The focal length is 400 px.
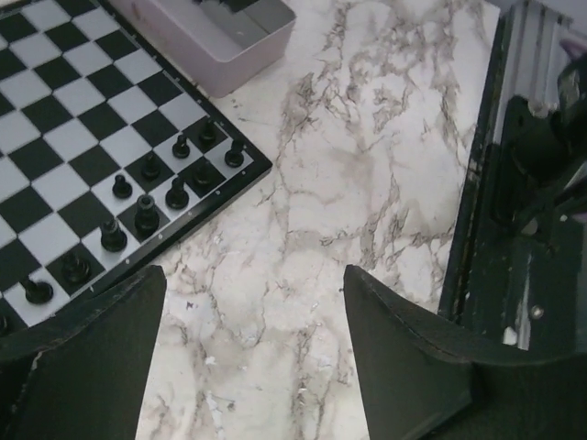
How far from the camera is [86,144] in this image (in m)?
0.328

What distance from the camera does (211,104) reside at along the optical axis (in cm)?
38.2

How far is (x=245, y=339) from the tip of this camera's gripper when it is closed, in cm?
19.0

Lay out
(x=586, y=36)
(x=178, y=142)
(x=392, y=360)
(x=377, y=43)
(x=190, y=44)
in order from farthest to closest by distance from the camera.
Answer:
(x=586, y=36), (x=377, y=43), (x=190, y=44), (x=178, y=142), (x=392, y=360)

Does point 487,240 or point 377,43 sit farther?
point 377,43

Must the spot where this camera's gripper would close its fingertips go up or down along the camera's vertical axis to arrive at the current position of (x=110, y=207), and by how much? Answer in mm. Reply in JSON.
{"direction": "up", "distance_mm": 31}

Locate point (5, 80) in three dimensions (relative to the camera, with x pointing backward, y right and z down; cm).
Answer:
(-32.9, -25.0, -12.1)

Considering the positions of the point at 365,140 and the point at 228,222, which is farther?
the point at 365,140

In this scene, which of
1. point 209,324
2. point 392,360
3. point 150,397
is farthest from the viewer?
point 209,324

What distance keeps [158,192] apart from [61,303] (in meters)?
0.113

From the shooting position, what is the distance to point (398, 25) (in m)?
0.531

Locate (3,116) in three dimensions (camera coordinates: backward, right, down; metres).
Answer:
(-0.317, -0.242, -0.086)

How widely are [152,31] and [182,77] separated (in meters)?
0.067

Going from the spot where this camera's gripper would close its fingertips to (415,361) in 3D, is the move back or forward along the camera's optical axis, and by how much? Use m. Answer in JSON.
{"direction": "back", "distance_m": 0.068}

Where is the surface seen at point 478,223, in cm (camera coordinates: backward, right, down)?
(-43.6, 19.8, 0.4)

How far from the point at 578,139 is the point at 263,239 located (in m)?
0.316

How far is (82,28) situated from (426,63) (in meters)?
0.400

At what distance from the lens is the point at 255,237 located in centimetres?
35.7

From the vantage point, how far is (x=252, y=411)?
0.989 ft

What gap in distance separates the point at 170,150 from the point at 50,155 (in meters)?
0.096

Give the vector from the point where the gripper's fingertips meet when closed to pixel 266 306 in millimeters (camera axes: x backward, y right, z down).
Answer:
(-188, -8, 53)

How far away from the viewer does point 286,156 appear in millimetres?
401

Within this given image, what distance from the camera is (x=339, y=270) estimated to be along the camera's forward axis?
0.368 m

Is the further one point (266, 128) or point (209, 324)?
point (266, 128)

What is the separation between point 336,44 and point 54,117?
1.064 ft

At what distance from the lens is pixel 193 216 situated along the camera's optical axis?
1.086 ft

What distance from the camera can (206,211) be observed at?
13.27 inches
